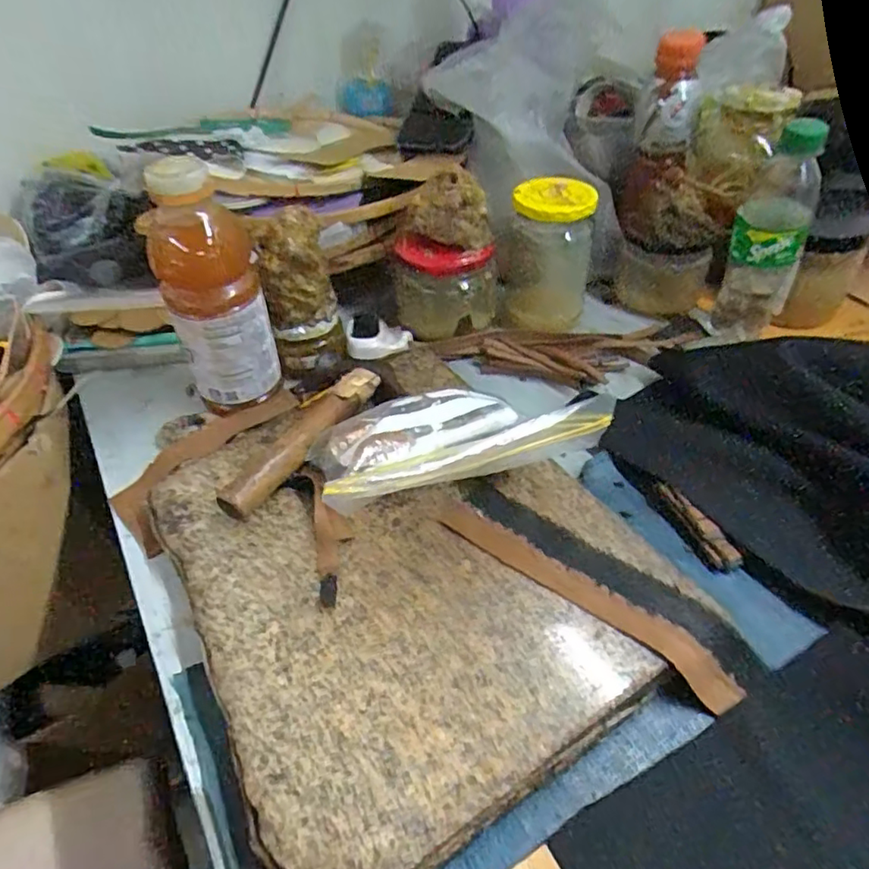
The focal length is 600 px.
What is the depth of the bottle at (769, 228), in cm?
51.3
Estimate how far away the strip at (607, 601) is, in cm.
36.9
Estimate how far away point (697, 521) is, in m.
0.404
